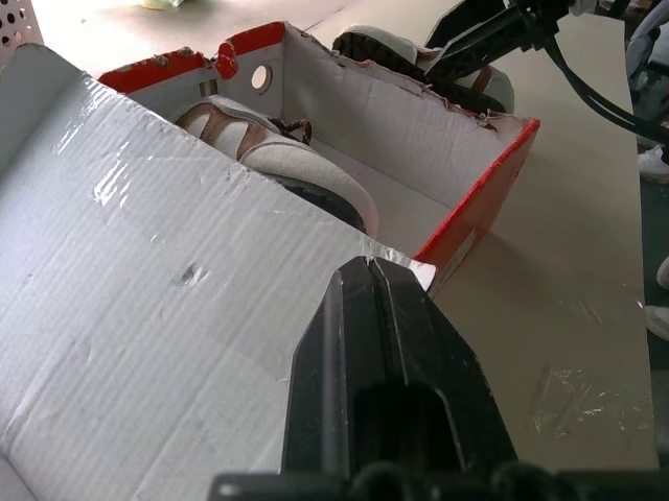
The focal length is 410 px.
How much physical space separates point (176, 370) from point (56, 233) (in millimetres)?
79

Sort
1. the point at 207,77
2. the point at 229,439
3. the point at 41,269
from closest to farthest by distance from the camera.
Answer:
the point at 229,439 → the point at 41,269 → the point at 207,77

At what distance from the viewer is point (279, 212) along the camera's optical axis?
13.5cm

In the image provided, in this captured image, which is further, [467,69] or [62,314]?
[467,69]

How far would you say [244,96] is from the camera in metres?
0.286

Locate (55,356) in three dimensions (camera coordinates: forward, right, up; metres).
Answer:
(0.138, -0.094, -0.036)

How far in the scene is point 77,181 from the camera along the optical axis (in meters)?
0.163

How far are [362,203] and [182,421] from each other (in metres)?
0.119

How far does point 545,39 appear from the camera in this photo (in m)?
0.264

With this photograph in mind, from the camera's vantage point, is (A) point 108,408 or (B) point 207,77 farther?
(B) point 207,77

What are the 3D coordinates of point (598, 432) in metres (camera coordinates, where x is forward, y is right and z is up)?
(0.193, 0.124, -0.086)

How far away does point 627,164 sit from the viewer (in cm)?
34.9

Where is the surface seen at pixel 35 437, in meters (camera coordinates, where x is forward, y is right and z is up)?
(0.132, -0.097, -0.060)

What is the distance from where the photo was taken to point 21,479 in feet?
0.439

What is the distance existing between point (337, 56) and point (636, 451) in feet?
0.912

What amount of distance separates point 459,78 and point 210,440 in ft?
0.893

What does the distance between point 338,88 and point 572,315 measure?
0.689ft

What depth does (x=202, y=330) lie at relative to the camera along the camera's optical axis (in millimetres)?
126

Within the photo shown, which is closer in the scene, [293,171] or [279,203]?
[279,203]

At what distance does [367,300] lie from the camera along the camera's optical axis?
72mm

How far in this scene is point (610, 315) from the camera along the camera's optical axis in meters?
0.240

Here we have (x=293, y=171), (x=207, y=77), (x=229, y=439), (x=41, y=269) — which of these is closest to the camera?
(x=229, y=439)

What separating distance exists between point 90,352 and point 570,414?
20.8cm
